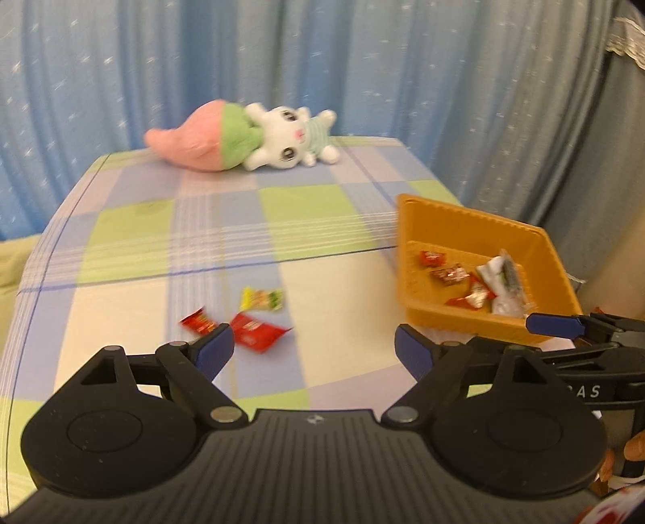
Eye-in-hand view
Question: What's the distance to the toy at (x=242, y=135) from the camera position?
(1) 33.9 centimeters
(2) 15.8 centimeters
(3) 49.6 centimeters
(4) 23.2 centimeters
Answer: (3)

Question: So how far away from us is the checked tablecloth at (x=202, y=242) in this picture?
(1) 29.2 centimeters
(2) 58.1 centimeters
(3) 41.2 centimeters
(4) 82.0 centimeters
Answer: (3)

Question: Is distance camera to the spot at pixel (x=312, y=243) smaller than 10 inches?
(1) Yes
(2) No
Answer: (2)

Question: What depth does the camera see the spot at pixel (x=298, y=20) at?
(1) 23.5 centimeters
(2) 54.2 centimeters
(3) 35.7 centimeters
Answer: (2)

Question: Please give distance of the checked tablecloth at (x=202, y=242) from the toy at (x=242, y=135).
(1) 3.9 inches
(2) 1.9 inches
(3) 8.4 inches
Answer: (3)

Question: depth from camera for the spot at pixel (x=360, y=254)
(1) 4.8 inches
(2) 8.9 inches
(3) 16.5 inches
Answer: (3)

